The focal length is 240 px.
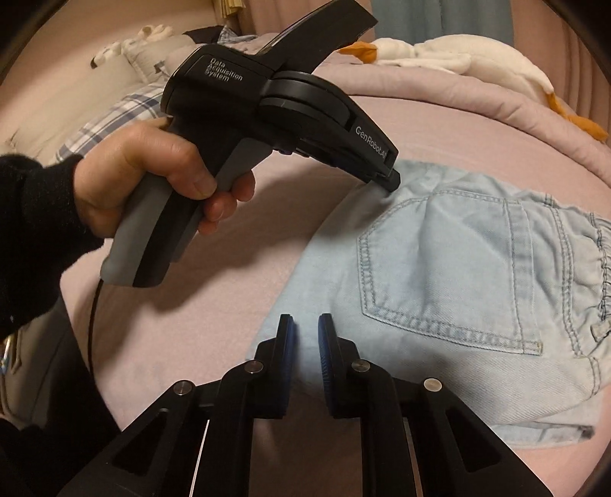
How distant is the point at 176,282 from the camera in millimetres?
163

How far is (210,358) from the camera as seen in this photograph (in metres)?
0.122

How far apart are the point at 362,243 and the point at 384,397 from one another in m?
0.104

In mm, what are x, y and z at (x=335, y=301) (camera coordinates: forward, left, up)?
(131, -16, -23)

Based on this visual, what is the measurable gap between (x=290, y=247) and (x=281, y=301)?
0.044 metres

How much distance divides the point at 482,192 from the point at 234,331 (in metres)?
0.206

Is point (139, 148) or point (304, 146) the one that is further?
point (304, 146)

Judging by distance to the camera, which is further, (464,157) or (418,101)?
(418,101)

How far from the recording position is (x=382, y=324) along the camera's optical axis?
117mm

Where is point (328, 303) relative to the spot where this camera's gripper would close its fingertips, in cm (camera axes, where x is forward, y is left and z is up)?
(0.2, -1.2, 1.3)

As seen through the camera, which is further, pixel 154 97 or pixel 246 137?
pixel 154 97

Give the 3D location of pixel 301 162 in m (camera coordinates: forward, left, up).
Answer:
(0.248, 0.006, 0.112)

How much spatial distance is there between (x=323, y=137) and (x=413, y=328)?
0.331ft

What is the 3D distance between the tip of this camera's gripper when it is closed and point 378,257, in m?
0.059

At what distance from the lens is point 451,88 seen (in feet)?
1.083

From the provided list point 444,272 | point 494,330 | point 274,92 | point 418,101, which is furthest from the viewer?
point 418,101

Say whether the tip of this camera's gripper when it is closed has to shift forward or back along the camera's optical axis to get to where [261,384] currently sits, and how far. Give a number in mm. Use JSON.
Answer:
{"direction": "back", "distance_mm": 56}

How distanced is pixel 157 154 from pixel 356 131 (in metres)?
0.084

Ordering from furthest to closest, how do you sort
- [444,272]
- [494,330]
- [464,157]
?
[464,157] > [444,272] > [494,330]

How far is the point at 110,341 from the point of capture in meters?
0.134

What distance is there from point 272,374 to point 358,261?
0.088 metres

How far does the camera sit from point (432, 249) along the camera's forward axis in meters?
0.130

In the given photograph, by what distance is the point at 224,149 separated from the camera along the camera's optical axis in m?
0.092

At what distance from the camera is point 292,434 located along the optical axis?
0.089 meters

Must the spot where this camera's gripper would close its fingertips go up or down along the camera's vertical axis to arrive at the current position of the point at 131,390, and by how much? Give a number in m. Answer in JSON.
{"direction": "down", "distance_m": 0.052}

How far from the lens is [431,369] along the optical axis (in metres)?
0.093

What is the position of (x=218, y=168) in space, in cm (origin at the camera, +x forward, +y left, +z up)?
(9.8, 4.1, 4.3)
